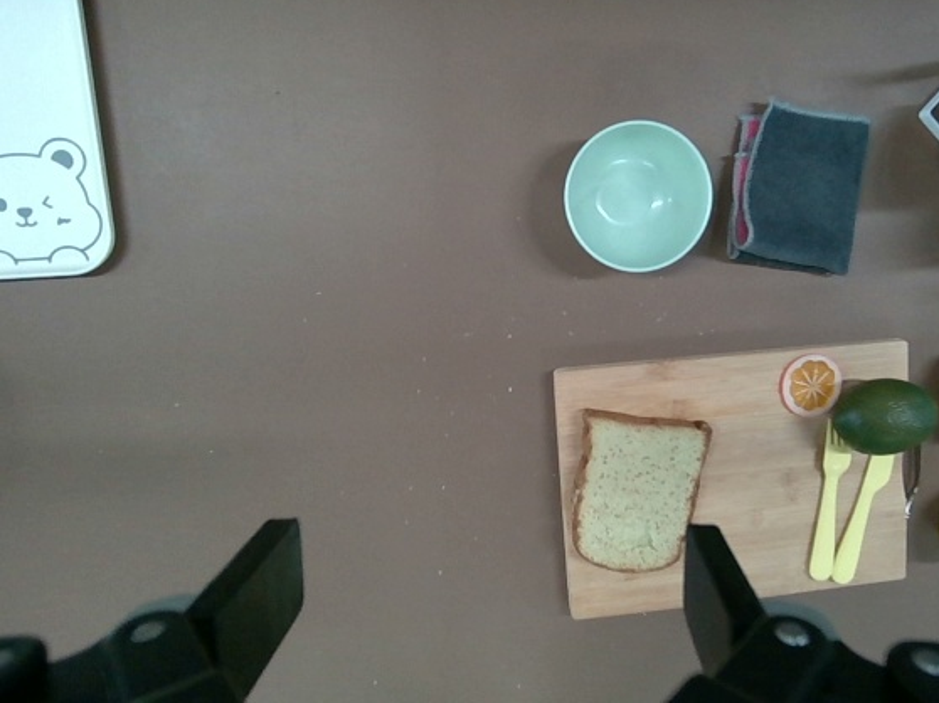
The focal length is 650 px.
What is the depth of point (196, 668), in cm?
9.6
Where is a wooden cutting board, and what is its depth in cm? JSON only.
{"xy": [761, 483], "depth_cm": 60.0}
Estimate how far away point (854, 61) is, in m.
0.574
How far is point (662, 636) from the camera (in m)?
0.626
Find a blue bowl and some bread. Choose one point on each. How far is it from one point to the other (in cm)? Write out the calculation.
Blue bowl: pixel (636, 185), depth ≈ 55.8 cm
Bread: pixel (641, 466), depth ≈ 57.0 cm
Gap in the image plane ≈ 24.4 cm
Depth gap = 57.0 - 55.8 = 1.2 cm
Distance = √(gap in the image plane² + depth gap²) = √(24.4² + 1.2²) = 24.4 cm
